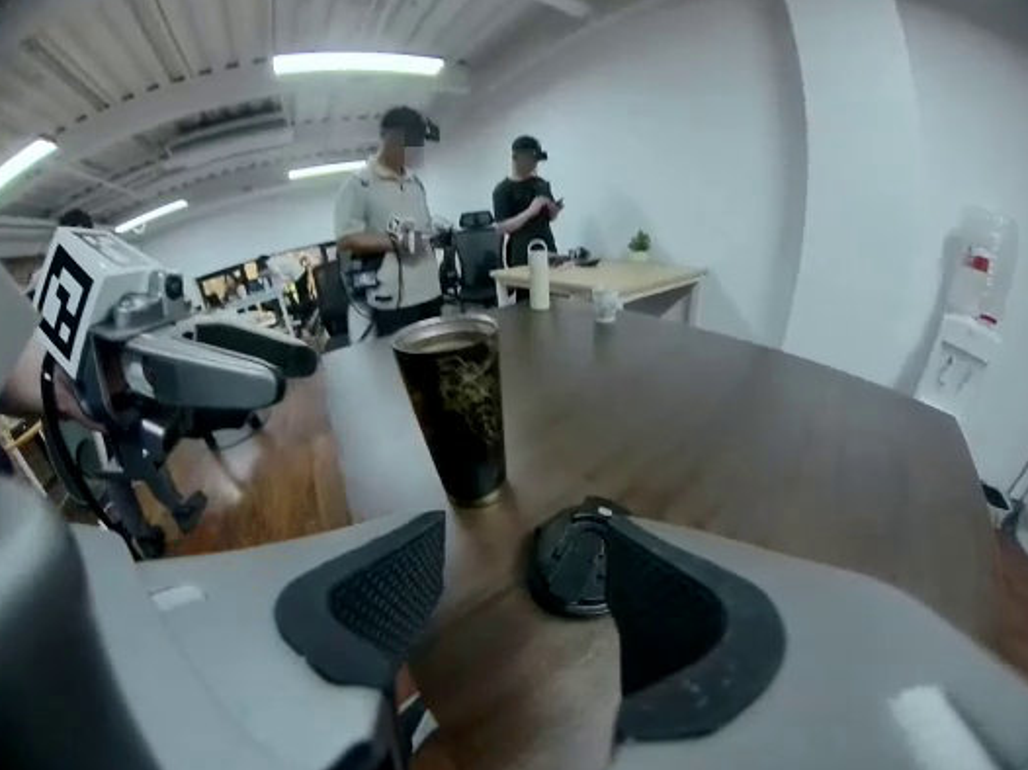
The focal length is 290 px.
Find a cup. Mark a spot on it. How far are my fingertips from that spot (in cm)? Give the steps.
Where the fingertips would meet: pixel (513, 509), depth ≈ 10.7 cm
Cup: pixel (452, 409), depth ≈ 21.7 cm
Forward = object depth − fingertip depth = 21.7 − 10.7 = 11.0 cm
Right of the fingertips ≈ -5.3 cm
Down from the fingertips ≈ -2.4 cm
Distance = √(forward² + right² + down²) = √(11.0² + (-5.3)² + (-2.4)²) = 12.4 cm
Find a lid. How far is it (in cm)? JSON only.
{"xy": [573, 565], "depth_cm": 17.3}
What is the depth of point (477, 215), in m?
2.508
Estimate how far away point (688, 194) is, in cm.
147.6
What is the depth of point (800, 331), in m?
1.126
